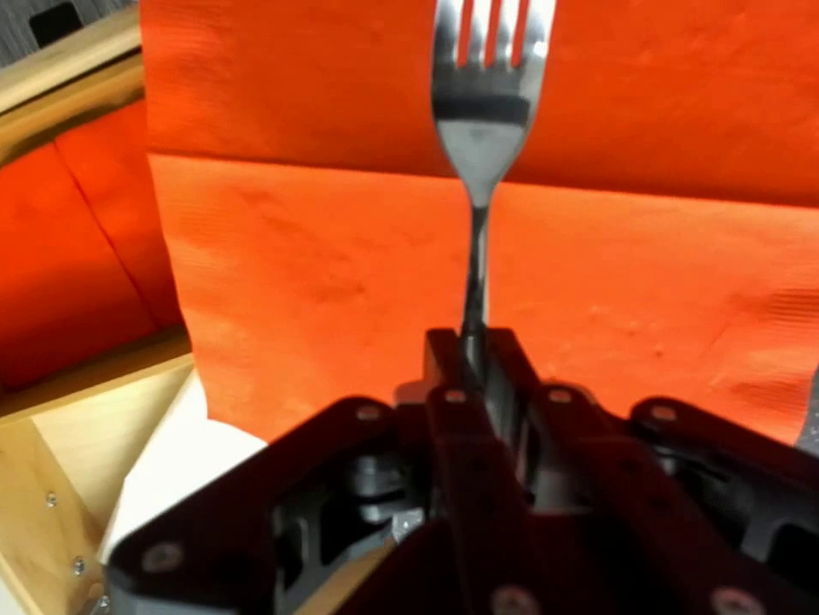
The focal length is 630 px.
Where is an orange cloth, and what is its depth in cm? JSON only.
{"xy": [39, 242], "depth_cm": 38.8}
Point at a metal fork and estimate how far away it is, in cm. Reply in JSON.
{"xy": [483, 95], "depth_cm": 15.3}
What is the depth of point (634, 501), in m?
0.09
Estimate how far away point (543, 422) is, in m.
0.12
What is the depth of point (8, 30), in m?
1.06
